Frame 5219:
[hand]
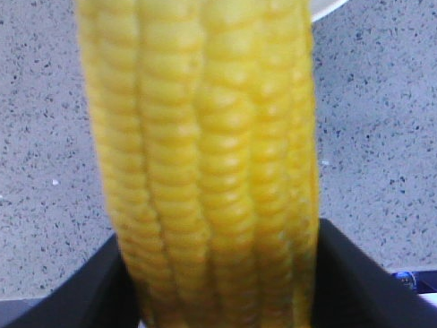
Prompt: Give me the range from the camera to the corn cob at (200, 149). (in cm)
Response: 7.9 centimetres

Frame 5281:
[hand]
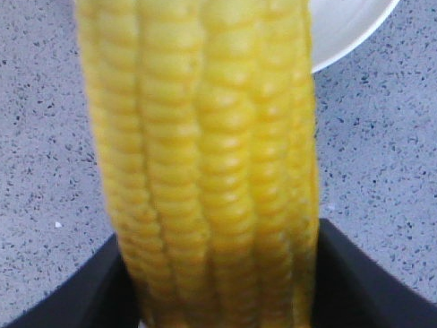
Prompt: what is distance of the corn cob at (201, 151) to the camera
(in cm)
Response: 7.9 centimetres

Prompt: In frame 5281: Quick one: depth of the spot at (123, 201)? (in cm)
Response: 8.7 centimetres

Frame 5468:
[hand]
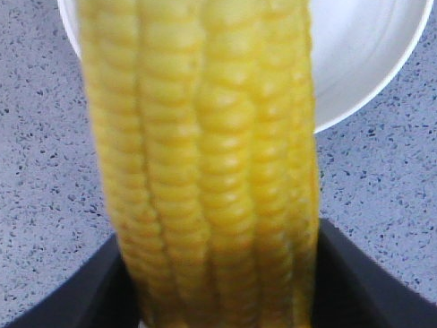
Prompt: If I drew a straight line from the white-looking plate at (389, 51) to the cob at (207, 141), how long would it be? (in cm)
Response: 18.1 centimetres

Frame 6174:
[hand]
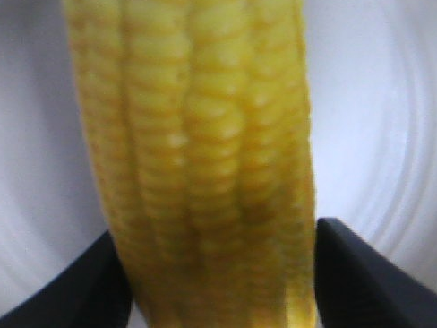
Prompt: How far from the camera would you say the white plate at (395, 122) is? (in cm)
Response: 15.7 centimetres

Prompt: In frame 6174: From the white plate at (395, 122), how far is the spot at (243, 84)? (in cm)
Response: 9.6 centimetres

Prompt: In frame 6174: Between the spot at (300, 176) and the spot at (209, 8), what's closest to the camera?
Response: the spot at (209, 8)

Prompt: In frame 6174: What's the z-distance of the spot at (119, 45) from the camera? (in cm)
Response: 7.8 centimetres

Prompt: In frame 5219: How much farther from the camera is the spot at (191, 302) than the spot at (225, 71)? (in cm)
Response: 2.1 centimetres

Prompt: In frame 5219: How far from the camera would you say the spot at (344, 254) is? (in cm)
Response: 9.6 centimetres

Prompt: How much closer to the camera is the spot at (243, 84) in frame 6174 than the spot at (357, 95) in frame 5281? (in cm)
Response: 16.2 centimetres

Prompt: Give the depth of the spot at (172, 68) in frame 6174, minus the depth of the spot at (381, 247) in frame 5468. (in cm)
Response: -16.1 centimetres

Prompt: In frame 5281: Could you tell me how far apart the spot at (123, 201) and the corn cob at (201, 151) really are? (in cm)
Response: 2.0 centimetres

